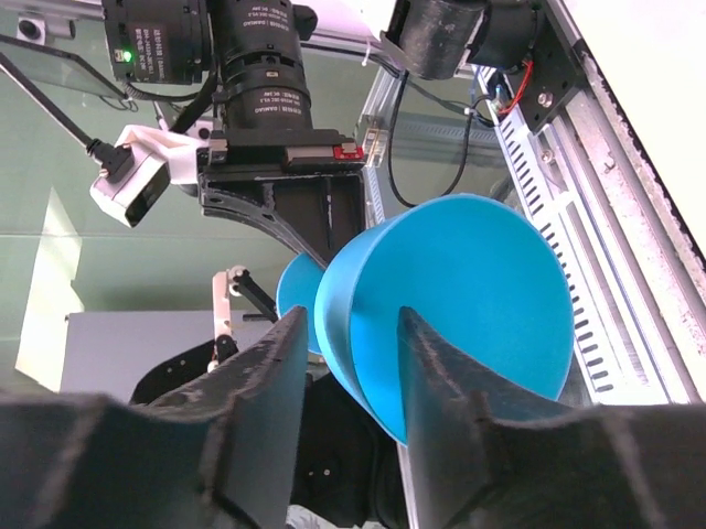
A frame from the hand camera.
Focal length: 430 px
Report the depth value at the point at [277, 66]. 26.7 cm
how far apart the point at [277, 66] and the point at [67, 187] 128.8 cm
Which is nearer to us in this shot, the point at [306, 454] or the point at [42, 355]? the point at [306, 454]
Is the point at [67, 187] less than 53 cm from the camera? no
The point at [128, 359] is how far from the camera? 176.8 cm
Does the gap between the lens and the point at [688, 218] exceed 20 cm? yes
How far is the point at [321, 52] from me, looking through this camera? 75.0 cm
